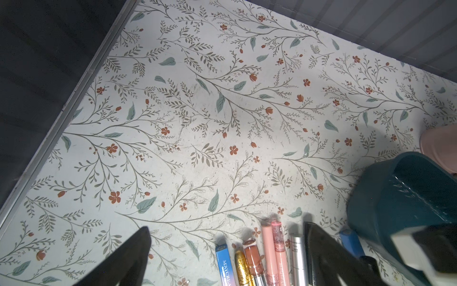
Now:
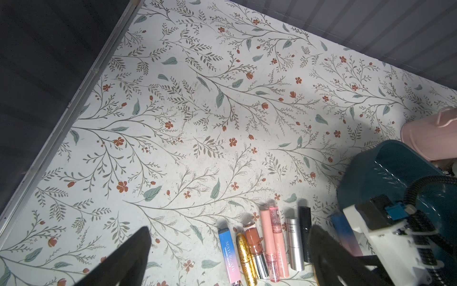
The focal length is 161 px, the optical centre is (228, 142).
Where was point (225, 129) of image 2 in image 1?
[225, 135]
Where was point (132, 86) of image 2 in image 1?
[127, 89]
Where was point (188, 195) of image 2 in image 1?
[185, 207]
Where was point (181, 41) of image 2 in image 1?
[181, 40]
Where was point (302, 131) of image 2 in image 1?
[309, 138]
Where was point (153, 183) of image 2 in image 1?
[147, 194]
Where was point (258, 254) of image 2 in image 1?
[258, 275]
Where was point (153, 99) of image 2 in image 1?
[149, 103]
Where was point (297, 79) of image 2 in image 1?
[305, 80]
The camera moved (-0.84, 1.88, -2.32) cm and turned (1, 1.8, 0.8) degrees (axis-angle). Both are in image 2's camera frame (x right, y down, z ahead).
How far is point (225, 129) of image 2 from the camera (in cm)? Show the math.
Match in image 1: (225, 135)
Lens distortion: small
Corrected for the turn = (225, 135) rotated by (-1, -1.8, -0.8) degrees = (220, 138)
Parallax in y = 138 - 129 = 9 px, too small to triangulate
Estimated depth ≈ 32.3 cm
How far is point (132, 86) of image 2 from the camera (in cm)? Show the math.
Match in image 1: (127, 89)
Lens distortion: small
Corrected for the turn = (127, 89) rotated by (-1, -1.8, -0.8) degrees = (120, 93)
Parallax in x = 120 - 132 = -12 px
Pixels from centre = 120 - 228 = -108 px
Depth = (focal length * move right - pixels from centre * move ahead) / parallax = (161 * (-0.84) - (-108) * (-2.32)) / (-12) = (-135.24 - 250.56) / (-12) = -385.8 / (-12) = 32.1 cm
